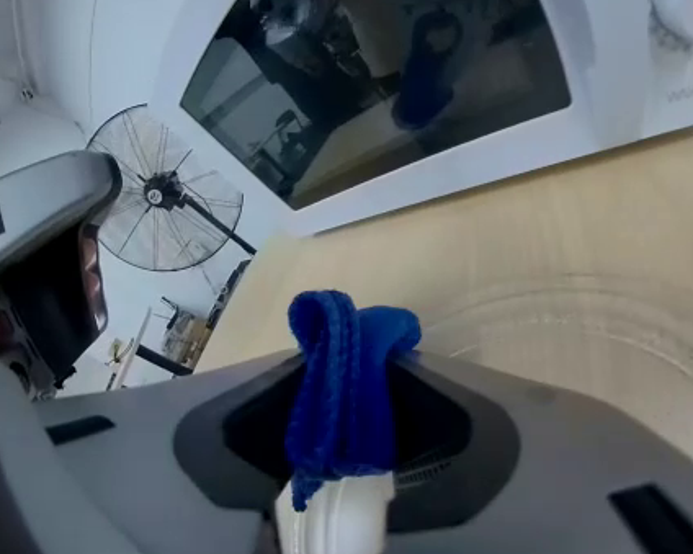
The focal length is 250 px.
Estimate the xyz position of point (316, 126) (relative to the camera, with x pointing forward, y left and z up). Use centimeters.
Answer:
(17.0, 2.4, 11.7)

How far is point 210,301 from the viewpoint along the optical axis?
2.467 m

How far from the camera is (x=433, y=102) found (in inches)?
4.96

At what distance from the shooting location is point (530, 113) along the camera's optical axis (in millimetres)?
107

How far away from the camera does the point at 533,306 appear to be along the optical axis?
11.7cm

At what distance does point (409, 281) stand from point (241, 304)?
0.283 metres

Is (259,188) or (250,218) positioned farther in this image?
(250,218)

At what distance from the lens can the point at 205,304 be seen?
96.29 inches

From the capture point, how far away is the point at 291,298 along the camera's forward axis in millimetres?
284

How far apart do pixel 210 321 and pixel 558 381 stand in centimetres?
277.8

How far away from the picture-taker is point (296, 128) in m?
0.176

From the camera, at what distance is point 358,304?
8.23 inches

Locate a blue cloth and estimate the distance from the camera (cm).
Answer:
(339, 368), 9.6 cm

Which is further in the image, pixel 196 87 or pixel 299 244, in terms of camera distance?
pixel 299 244

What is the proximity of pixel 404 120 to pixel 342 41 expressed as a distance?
0.066 metres

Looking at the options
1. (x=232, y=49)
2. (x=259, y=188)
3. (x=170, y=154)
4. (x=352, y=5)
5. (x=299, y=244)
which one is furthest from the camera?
(x=170, y=154)

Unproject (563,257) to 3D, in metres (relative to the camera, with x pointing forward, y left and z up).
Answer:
(0.116, -0.125, 0.007)

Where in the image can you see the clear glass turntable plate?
(641,360)

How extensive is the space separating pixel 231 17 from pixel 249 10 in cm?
1.6
